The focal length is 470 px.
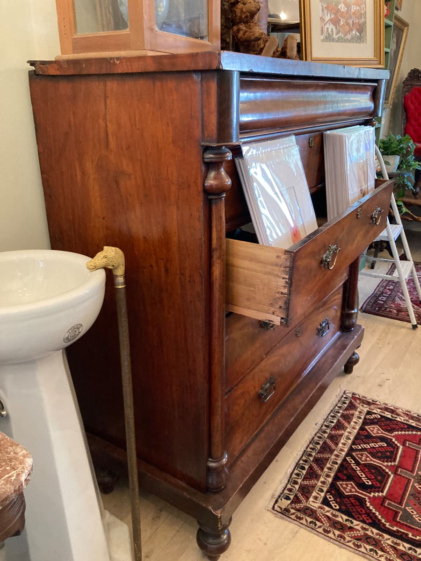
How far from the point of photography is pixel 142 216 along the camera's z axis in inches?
38.7

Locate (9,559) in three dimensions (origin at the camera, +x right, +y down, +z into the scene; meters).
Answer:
(-0.46, 0.64, 1.08)

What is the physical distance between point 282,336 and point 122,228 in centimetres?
59

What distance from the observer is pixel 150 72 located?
0.86 metres

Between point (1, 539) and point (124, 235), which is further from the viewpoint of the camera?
point (124, 235)

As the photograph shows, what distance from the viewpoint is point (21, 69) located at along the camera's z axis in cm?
108

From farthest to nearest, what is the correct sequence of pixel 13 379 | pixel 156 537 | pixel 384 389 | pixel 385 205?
1. pixel 384 389
2. pixel 385 205
3. pixel 156 537
4. pixel 13 379

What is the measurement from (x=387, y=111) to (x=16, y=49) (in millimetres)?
3430

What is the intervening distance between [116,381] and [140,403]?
0.09 m

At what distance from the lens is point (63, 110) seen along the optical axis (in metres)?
1.02

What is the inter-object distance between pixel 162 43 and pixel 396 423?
1.44 m

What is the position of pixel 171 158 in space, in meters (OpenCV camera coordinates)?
(-0.07, -0.23, 0.90)

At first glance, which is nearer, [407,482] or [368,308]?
[407,482]

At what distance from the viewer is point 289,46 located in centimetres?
150

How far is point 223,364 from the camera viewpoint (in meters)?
1.04

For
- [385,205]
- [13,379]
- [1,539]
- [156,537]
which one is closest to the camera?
[1,539]

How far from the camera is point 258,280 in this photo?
931mm

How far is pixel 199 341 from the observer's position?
100 cm

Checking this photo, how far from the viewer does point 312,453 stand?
153 centimetres

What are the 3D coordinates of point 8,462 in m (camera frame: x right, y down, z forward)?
(-0.21, 0.18, 0.48)

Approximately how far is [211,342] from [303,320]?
56 centimetres

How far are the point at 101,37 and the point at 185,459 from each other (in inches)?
37.5

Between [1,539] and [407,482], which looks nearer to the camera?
[1,539]
